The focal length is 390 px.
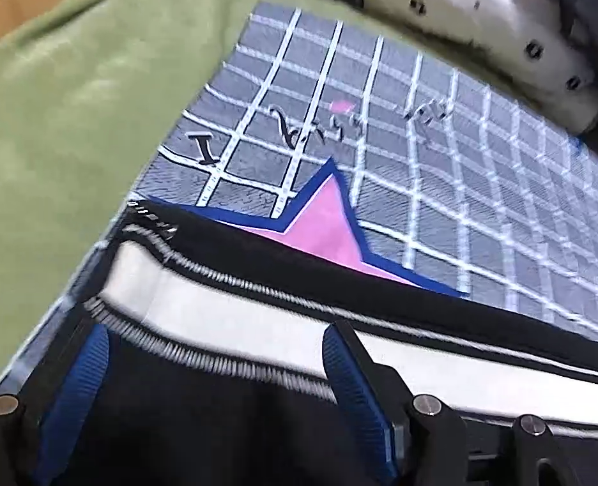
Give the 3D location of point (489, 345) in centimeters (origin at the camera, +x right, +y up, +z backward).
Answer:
(10.8, -5.6, -19.5)

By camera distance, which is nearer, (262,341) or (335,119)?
(262,341)

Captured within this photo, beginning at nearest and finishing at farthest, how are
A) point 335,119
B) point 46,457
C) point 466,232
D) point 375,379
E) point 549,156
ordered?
point 46,457
point 375,379
point 466,232
point 335,119
point 549,156

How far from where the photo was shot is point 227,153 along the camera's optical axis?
0.794 ft

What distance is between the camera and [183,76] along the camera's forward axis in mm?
280

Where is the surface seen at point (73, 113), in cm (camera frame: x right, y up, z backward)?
(-15.5, 9.2, -23.2)

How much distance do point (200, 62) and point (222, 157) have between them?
117 mm

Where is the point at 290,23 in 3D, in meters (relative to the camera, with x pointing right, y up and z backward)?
(0.000, 0.207, -0.333)

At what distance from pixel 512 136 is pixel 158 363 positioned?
39.3cm

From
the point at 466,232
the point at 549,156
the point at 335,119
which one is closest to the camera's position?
the point at 466,232

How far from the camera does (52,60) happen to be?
0.248 metres

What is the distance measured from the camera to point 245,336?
0.164 m

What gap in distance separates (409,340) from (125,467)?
139 mm

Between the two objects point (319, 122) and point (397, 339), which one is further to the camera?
point (319, 122)

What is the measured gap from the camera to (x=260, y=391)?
153 millimetres

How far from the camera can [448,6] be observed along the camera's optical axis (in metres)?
0.415

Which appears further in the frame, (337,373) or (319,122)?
(319,122)

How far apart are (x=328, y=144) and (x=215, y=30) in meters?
0.171

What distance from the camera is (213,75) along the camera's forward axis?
290mm

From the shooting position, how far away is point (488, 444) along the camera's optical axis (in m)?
0.073

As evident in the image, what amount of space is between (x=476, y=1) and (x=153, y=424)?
53.3 centimetres

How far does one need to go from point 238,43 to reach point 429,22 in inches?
11.52

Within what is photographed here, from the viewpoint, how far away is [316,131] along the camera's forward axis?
0.923ft
